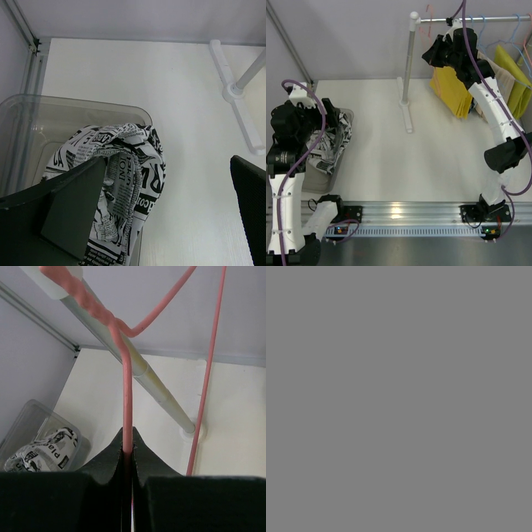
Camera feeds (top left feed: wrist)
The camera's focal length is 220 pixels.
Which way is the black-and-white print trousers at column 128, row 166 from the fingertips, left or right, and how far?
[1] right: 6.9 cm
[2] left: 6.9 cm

[2]

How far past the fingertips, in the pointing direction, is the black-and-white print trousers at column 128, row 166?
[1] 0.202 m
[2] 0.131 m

[2]

